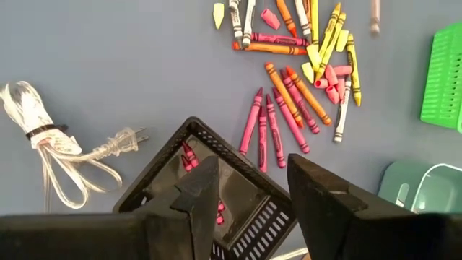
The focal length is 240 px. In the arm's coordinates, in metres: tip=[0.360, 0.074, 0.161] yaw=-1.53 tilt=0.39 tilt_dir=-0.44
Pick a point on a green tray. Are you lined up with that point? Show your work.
Green tray: at (442, 107)
Spot straight below the gripper: (216, 146)
Error right in the picture ≈ 0.294 m
Error up in the picture ≈ 0.044 m
Picture right, in the arm's axes = (cos(yaw), sin(yaw)) = (cos(-1.53), sin(-1.53)) = (0.041, -0.999)
Picture up, in the arm's axes = (-sin(yaw), cos(yaw)) = (0.999, 0.041)
Move = error right × picture right + error up × picture up = 0.294 × (0.041, -0.999) + 0.044 × (0.999, 0.041) = (0.056, -0.292) m
Goal = tip + move = (0.360, 0.074) + (0.056, -0.292) = (0.416, -0.218) m
Distance to move = √(0.056² + (-0.292)²) = 0.297 m
Lined up (within 0.02 m)? 0.297 ≥ 0.02, so no
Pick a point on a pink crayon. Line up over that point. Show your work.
Pink crayon: at (279, 100)
Spot straight below the gripper: (216, 146)
Error right in the picture ≈ 0.080 m
Error up in the picture ≈ 0.051 m
Picture right, in the arm's axes = (cos(yaw), sin(yaw)) = (cos(-1.53), sin(-1.53)) = (0.041, -0.999)
Picture up, in the arm's axes = (-sin(yaw), cos(yaw)) = (0.999, 0.041)
Move = error right × picture right + error up × picture up = 0.080 × (0.041, -0.999) + 0.051 × (0.999, 0.041) = (0.054, -0.078) m
Goal = tip + move = (0.360, 0.074) + (0.054, -0.078) = (0.414, -0.004) m
Distance to move = √(0.054² + (-0.078)²) = 0.095 m
Lined up already (within 0.02 m)? 0.095 ≥ 0.02, so no
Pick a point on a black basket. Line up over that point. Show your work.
Black basket: at (250, 235)
Spot straight below the gripper: (216, 146)
Error right in the picture ≈ 0.044 m
Error up in the picture ≈ -0.106 m
Picture right, in the arm's axes = (cos(yaw), sin(yaw)) = (cos(-1.53), sin(-1.53)) = (0.041, -0.999)
Picture up, in the arm's axes = (-sin(yaw), cos(yaw)) = (0.999, 0.041)
Move = error right × picture right + error up × picture up = 0.044 × (0.041, -0.999) + (-0.106) × (0.999, 0.041) = (-0.104, -0.048) m
Goal = tip + move = (0.360, 0.074) + (-0.104, -0.048) = (0.256, 0.026) m
Distance to move = √((-0.104)² + (-0.048)²) = 0.115 m
Lined up already (within 0.02 m)? 0.115 ≥ 0.02, so no
